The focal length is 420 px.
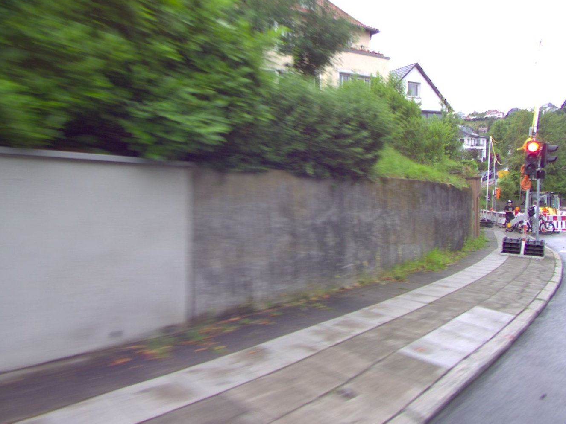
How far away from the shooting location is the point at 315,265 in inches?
245

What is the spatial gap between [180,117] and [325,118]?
8.42ft

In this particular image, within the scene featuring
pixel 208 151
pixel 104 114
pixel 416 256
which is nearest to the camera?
pixel 104 114

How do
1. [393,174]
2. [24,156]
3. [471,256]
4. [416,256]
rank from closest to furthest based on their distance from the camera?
[24,156] < [393,174] < [416,256] < [471,256]

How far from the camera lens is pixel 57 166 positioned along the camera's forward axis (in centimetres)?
336

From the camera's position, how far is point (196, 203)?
4.57 meters

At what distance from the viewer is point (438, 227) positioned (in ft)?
34.4

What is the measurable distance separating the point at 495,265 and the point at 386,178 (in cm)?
377

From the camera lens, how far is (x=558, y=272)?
9421 mm

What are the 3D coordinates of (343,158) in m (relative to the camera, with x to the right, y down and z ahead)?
(0.89, -0.78, 6.42)

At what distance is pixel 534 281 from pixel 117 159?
7.64m

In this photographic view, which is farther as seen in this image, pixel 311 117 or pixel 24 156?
pixel 311 117

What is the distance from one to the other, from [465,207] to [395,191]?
615 centimetres

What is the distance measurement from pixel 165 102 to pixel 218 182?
45.4 inches

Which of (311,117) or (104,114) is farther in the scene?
(311,117)

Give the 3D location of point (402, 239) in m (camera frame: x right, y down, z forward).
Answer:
(2.34, 0.52, 8.63)

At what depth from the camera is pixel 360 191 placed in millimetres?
7352

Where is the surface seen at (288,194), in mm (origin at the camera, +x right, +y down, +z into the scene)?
(74, -236, 5812)

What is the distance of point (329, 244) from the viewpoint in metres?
6.56

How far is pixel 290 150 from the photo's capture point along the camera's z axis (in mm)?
5907

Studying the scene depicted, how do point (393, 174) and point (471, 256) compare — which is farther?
point (471, 256)

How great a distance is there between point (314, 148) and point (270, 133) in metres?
0.75

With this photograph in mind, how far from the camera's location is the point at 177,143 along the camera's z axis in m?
3.91
